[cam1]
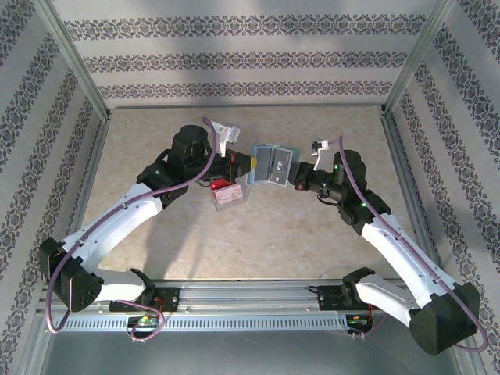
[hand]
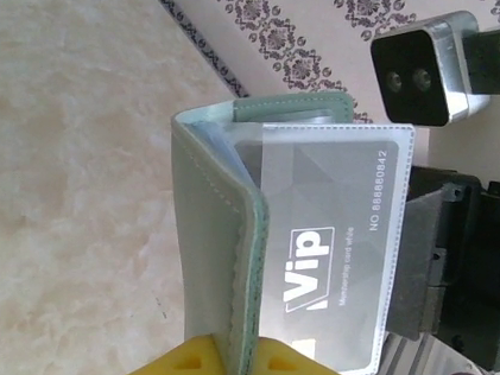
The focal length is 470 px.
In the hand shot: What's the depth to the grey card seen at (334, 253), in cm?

Its depth is about 15.3 cm.

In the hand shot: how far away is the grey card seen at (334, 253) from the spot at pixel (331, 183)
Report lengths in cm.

Straight line: 2.4 cm.

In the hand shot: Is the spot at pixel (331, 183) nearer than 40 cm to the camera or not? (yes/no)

Yes.

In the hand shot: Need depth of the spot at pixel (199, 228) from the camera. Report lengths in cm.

Roughly 9.6 cm from the viewpoint.

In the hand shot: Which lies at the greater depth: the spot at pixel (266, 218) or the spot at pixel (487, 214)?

The spot at pixel (487, 214), it's more distant.

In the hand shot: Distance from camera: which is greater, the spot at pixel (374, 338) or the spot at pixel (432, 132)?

The spot at pixel (432, 132) is the farther one.

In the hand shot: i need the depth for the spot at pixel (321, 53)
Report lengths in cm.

Looks like 68.9 cm.

